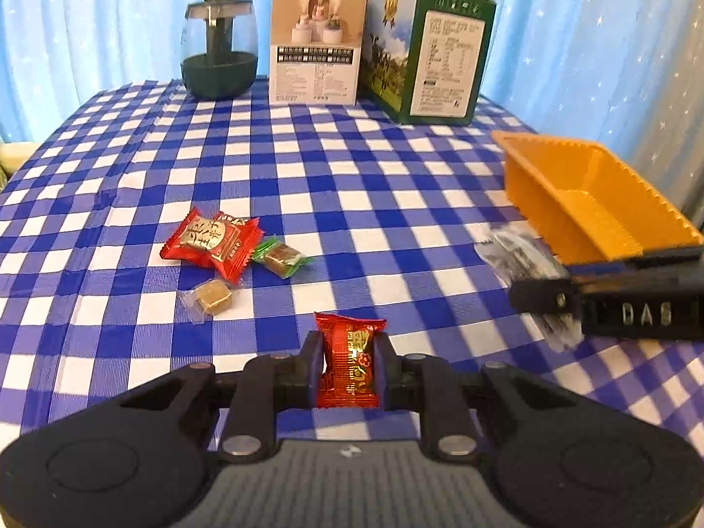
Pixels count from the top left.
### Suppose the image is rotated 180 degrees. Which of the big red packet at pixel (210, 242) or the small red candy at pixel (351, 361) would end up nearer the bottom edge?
the big red packet

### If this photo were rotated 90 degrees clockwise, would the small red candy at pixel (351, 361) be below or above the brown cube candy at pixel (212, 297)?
below

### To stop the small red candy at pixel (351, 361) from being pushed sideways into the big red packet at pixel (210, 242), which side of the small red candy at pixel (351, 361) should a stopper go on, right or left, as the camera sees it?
left

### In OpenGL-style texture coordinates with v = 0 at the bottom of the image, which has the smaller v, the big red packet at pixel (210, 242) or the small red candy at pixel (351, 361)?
the small red candy

